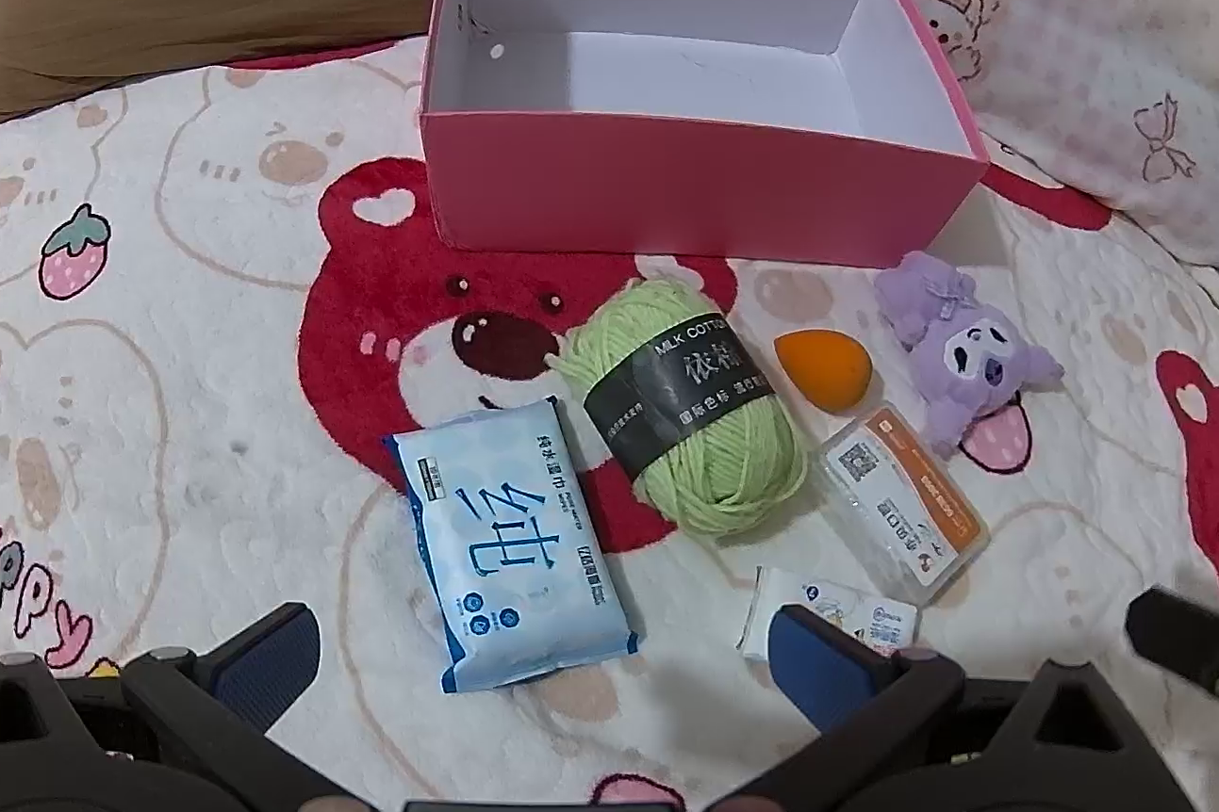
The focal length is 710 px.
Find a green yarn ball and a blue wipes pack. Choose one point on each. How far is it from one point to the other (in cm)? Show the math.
Green yarn ball: at (685, 408), depth ≈ 27.7 cm
Blue wipes pack: at (516, 549), depth ≈ 29.2 cm
Gap across the image ≈ 9.0 cm
Depth gap = 29.2 - 27.7 = 1.5 cm
Total distance = √(gap across the image² + depth gap²) = √(9.0² + 1.5²) = 9.1 cm
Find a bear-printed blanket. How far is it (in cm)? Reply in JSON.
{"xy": [87, 450], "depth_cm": 33.0}
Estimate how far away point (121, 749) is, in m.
0.082
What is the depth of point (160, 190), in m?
0.406
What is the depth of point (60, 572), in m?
0.299
